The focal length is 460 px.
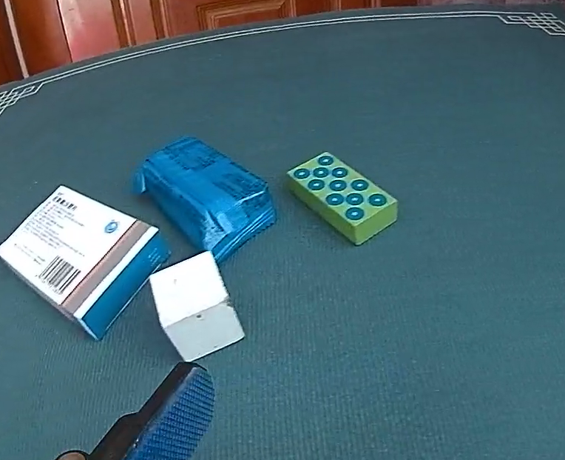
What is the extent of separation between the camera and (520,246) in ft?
0.691

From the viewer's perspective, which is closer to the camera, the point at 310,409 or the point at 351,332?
the point at 310,409

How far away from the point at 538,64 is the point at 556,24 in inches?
5.76

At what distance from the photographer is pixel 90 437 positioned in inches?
6.92

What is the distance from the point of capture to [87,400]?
0.189 metres

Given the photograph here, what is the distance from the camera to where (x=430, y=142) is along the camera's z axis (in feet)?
0.931

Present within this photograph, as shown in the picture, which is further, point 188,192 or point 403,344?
point 188,192

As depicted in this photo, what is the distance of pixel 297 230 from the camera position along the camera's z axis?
24.5 cm

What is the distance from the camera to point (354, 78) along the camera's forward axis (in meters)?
0.360

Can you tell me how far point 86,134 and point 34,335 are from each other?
0.200 meters

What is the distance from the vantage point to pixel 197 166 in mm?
263

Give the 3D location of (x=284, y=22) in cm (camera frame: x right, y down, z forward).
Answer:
(-0.8, -23.2, 47.9)

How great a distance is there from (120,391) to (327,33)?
1.269 ft

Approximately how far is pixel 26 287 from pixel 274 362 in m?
0.166

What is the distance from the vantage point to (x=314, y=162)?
0.853 feet

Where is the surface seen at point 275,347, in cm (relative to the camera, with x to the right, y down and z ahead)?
(-0.4, 5.1, 19.6)

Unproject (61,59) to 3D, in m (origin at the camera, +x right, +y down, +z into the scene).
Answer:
(-0.492, -0.348, 0.847)

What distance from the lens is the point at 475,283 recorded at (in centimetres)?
20.0

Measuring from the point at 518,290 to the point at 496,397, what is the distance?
5.9 centimetres

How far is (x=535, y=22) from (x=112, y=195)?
0.481 m

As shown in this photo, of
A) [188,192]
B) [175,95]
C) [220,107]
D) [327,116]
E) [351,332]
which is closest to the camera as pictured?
[351,332]

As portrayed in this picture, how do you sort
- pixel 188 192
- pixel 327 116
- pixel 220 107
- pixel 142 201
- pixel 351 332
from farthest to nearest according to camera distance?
pixel 220 107
pixel 327 116
pixel 142 201
pixel 188 192
pixel 351 332

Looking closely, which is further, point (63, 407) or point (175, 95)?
point (175, 95)
